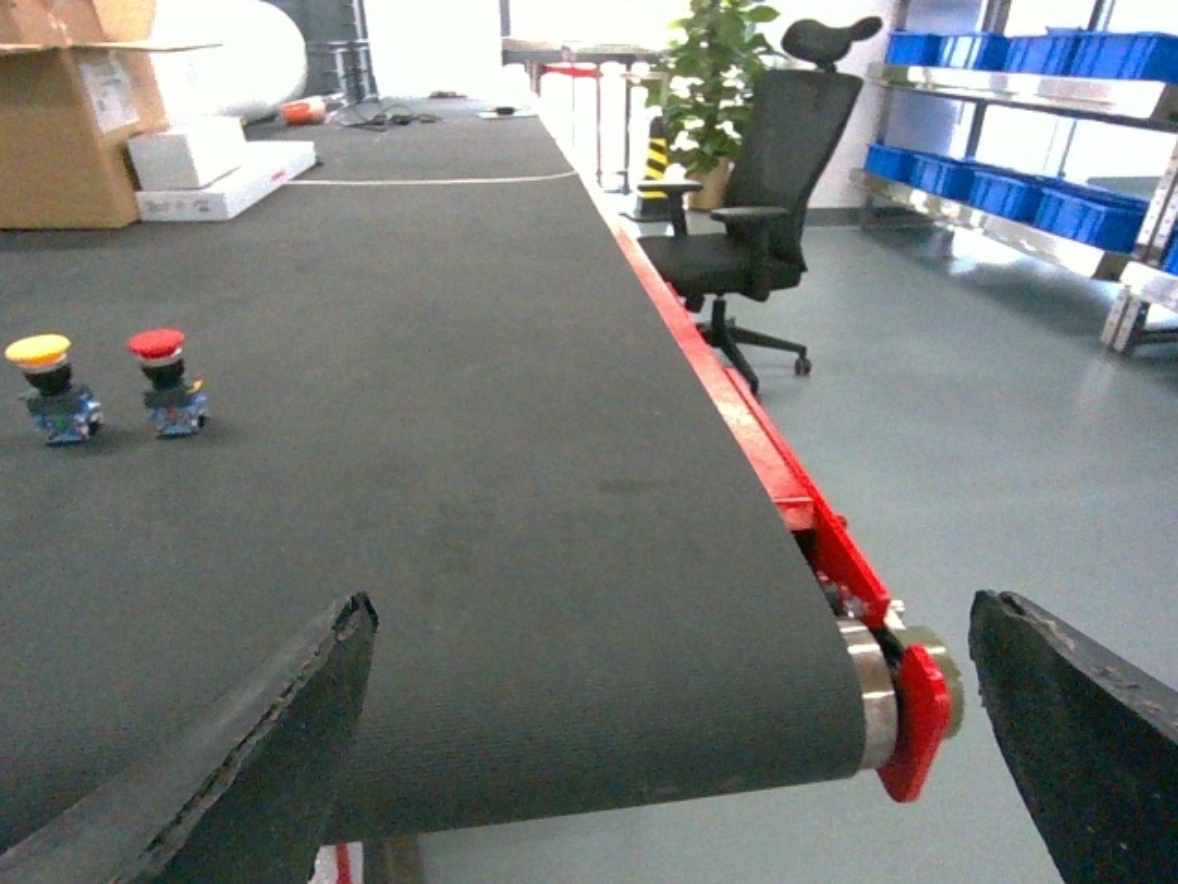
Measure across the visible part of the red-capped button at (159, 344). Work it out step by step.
True span ≈ 4.1 cm
Endpoints: (127, 344), (183, 344)
Apparent span = 183 − 127 = 56 px
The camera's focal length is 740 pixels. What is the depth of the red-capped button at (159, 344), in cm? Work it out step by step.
Distance from the camera = focal length × true span ÷ apparent span = 740 × 4.1 ÷ 56 = 54.2 cm
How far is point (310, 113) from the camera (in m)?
2.222
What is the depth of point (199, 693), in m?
0.371
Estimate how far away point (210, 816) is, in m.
0.066
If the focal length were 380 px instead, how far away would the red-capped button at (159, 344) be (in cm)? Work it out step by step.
Distance from the camera = focal length × true span ÷ apparent span = 380 × 4.1 ÷ 56 = 27.8 cm
